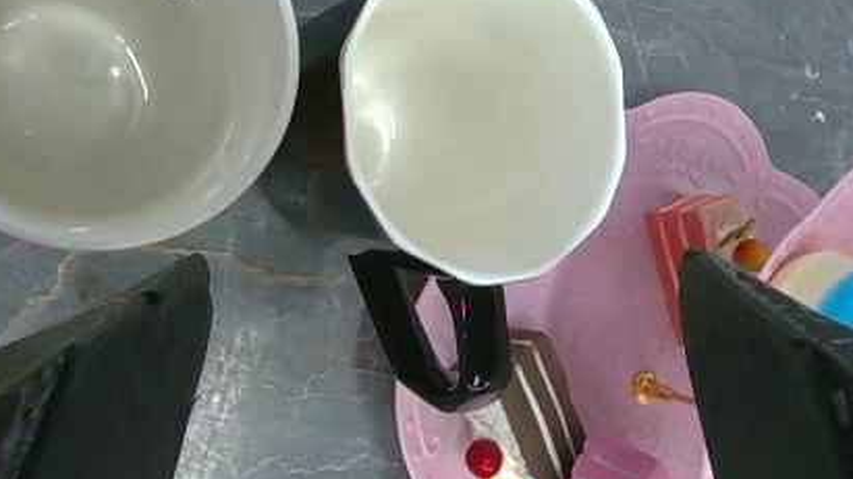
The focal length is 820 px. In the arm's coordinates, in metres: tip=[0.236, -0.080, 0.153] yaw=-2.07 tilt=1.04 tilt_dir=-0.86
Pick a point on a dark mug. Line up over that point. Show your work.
Dark mug: pixel (465, 384)
Going straight down, the gripper lands at: (223, 259)
Gap right in the picture ≈ 0.035 m
Gap up in the picture ≈ -0.030 m
Picture right, in the arm's axes = (cos(yaw), sin(yaw)) = (cos(-2.07), sin(-2.07)) = (-0.479, -0.878)
Picture up, in the arm's axes = (-sin(yaw), cos(yaw)) = (0.878, -0.479)
Move = gap right × picture right + gap up × picture up = 0.035 × (-0.479, -0.878) + (-0.030) × (0.878, -0.479) = (-0.043, -0.016) m
New position = tip + move = (0.236, -0.080) + (-0.043, -0.016) = (0.193, -0.096) m
Length of the move = √((-0.043)² + (-0.016)²) = 0.046 m
Already lined up (within 0.02 m)? 0.046 ≥ 0.02, so no
